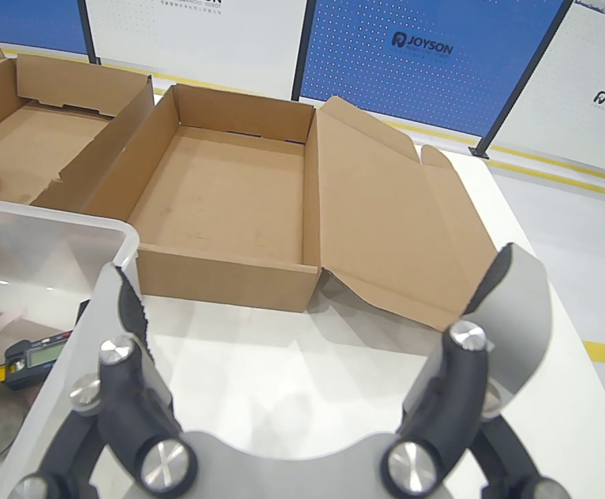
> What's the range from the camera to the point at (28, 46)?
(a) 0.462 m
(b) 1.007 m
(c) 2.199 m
c
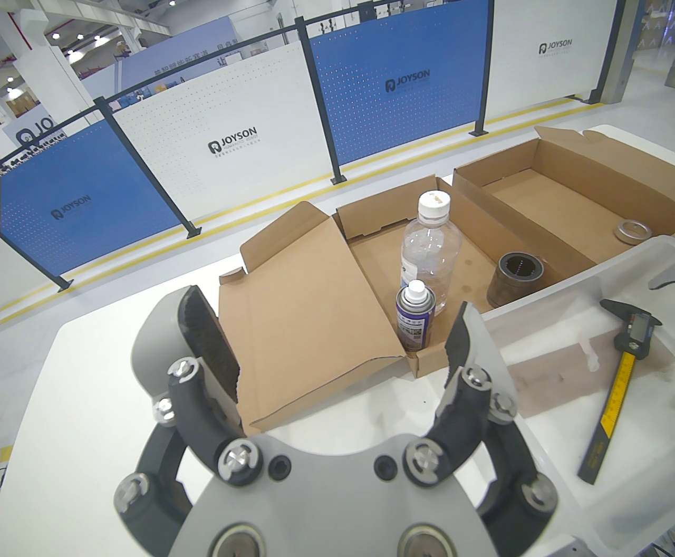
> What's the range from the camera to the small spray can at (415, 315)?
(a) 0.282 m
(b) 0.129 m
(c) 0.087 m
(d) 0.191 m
a
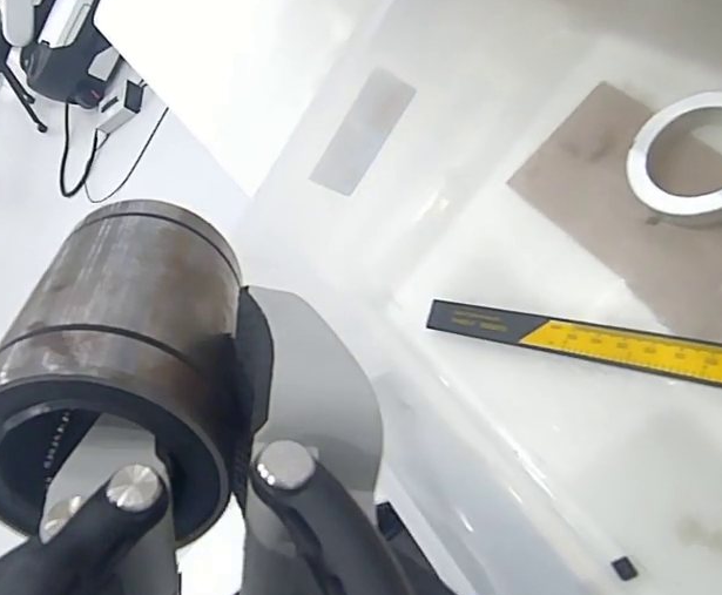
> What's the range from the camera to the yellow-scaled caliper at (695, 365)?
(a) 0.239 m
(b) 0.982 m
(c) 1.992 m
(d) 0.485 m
a
